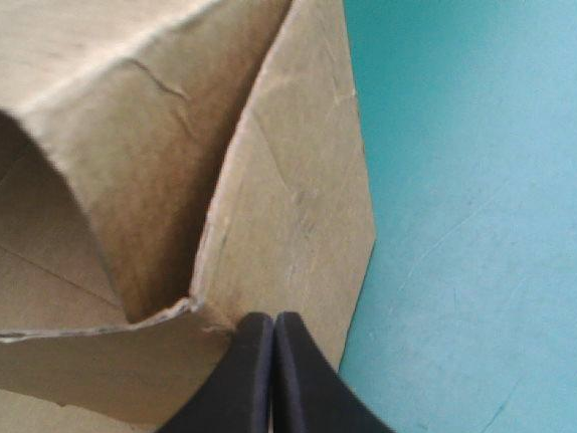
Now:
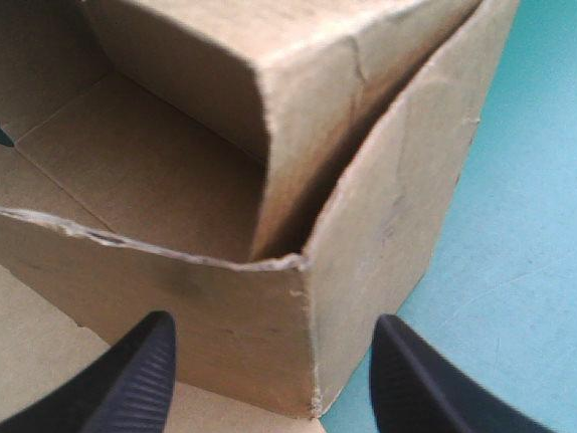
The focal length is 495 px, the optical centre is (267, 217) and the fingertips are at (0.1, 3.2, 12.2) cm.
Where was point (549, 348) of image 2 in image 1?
[503, 283]
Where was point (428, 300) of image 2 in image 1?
[383, 269]
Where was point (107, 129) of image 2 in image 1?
[50, 186]
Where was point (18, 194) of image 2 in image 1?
out of view
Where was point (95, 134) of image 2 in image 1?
[41, 194]
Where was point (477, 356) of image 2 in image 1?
[438, 310]
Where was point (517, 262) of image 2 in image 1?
[458, 207]
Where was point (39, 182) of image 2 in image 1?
[1, 258]
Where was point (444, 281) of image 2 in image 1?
[394, 246]
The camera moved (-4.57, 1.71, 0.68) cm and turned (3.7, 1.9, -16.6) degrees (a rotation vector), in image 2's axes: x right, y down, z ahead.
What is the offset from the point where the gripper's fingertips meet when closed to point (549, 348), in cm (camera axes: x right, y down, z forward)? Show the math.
Match in image 1: (503, 283)
Lens distortion: small
Corrected for the turn = (503, 283) rotated by (-3.7, -1.9, 16.6) degrees = (454, 377)
Disparity in x = 454 − 549 = -95 px
Pixels from centre = 454 − 267 = 187 px
Depth = (focal length × move right − pixels from centre × move ahead) ÷ disparity = (495 × (-4.57) − 187 × 0.68) ÷ (-95) = (-2262.15 − 127.16) ÷ (-95) = -2389.31 ÷ (-95) = 25.2 cm
Right of the camera ≈ 14.2 cm
Down from the camera ≈ 6.6 cm
From the fingertips = (right, down, depth) − fingertips = (14.2, 6.6, 25.2) − (0.1, 3.2, 12.2) = (14.1, 3.4, 13.0) cm
Would closing now pinch that exact spot? no
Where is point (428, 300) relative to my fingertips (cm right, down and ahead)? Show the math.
Match in image 1: (383, 269)
Lens distortion: small
Corrected for the turn = (383, 269) rotated by (-3.7, -1.9, 16.6) degrees = (343, 330)
Disparity in x = 343 − 428 = -85 px
Pixels from centre = 343 − 267 = 76 px
Depth = (focal length × move right − pixels from centre × move ahead) ÷ disparity = (495 × (-4.57) − 76 × 0.68) ÷ (-85) = (-2262.15 − 51.68) ÷ (-85) = -2313.83 ÷ (-85) = 27.2 cm
Right of the camera = (x − centre x) × depth ÷ focal length = (428 − 267) × 27.2 ÷ 495 = 8.8 cm
Down from the camera = (y − centre y) × depth ÷ focal length = (300 − 217) × 27.2 ÷ 495 = 4.6 cm
From the fingertips = (right, down, depth) − fingertips = (8.8, 4.6, 27.2) − (0.1, 3.2, 12.2) = (8.7, 1.4, 15.0) cm
Would closing now pinch that exact spot? no
